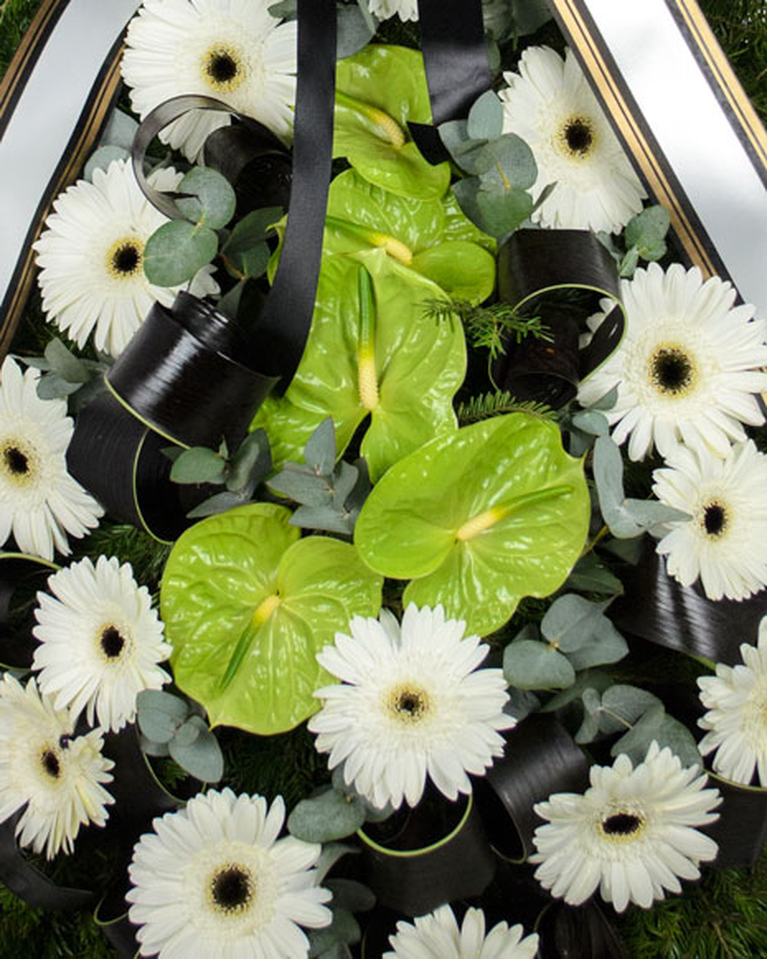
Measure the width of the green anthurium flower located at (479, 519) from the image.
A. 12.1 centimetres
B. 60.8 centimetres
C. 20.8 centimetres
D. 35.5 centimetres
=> A.
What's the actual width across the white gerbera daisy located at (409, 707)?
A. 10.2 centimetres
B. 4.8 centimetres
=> A.
